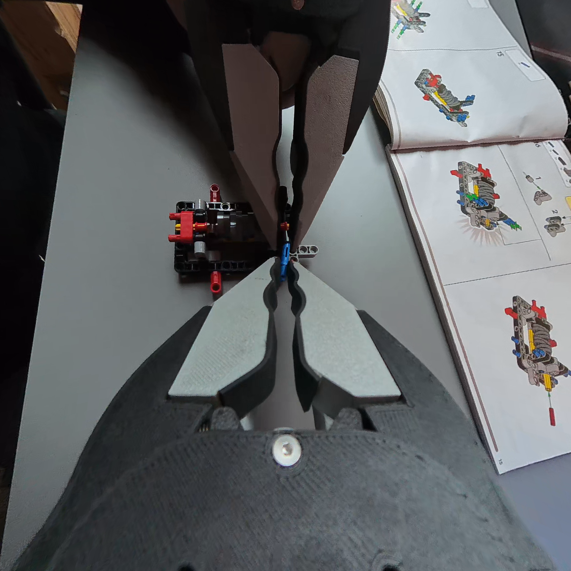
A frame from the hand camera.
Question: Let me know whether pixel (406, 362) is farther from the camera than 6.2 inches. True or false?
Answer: False.

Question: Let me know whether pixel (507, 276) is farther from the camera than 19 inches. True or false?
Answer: False.

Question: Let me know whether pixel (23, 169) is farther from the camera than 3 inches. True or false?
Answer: True.

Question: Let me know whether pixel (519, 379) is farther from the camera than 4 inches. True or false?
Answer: True.

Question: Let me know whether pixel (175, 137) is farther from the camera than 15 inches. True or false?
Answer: False.

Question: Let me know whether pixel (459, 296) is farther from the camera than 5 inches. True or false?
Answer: True.

